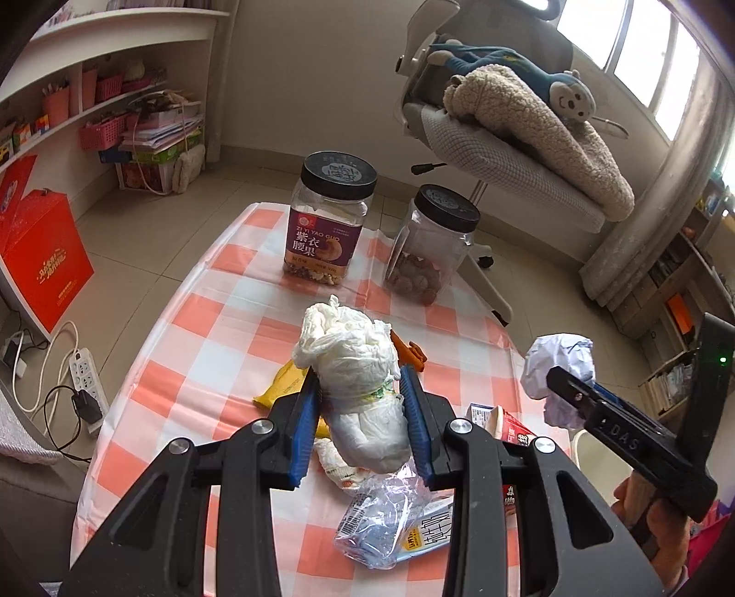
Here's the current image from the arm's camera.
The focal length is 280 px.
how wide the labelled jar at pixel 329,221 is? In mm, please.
Looks like 92 mm.
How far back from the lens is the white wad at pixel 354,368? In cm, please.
About 9.8 cm from the camera.
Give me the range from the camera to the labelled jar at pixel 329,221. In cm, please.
It's 32.5 cm away.
